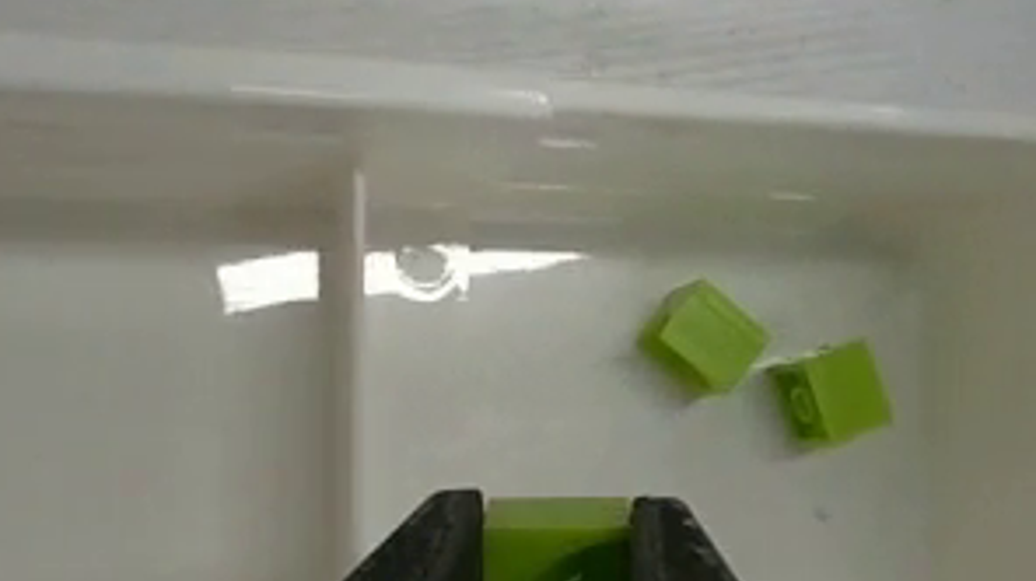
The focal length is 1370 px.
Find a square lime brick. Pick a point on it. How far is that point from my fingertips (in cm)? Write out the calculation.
Where the fingertips would meet: at (578, 526), depth ≈ 14.9 cm
Square lime brick: at (827, 390), depth ≈ 23.9 cm
Forward = object depth - fingertip depth = 23.9 - 14.9 = 9.0 cm
Right of the fingertips ≈ 4.0 cm
Down from the fingertips ≈ -1.4 cm
Straight-line distance = sqrt(forward^2 + right^2 + down^2) = sqrt(9.0^2 + 4.0^2 + (-1.4)^2) = 9.9 cm
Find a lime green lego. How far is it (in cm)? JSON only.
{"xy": [558, 551], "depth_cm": 14.3}
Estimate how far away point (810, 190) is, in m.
0.23
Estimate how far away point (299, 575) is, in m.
0.23
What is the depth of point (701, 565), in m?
0.12
